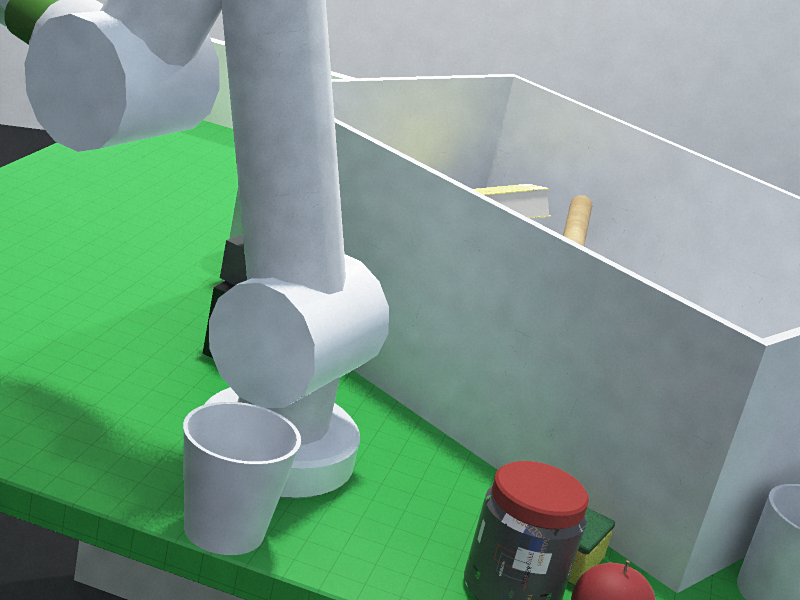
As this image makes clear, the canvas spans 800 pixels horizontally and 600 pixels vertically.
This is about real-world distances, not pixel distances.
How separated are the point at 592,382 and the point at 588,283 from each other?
0.081m

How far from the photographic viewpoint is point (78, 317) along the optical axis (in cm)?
122.5

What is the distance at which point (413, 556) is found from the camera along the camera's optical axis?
3.223 feet

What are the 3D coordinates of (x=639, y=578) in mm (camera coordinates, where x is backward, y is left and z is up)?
(-920, -171, -199)

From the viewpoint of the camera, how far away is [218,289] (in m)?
1.181

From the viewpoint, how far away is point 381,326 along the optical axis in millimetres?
1038

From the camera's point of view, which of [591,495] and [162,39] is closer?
[162,39]

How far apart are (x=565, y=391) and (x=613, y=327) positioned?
0.076 m

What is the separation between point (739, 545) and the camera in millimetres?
1063

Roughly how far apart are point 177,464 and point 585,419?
0.332 meters

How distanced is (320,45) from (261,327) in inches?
8.46

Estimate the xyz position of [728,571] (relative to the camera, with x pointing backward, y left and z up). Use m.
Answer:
(-1.057, -0.269, -0.223)

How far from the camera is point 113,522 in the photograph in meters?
0.946

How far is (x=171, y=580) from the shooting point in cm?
217.4

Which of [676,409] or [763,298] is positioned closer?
[676,409]

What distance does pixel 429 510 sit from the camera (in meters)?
1.046

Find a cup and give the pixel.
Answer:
(233, 487)

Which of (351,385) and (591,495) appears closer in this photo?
(591,495)
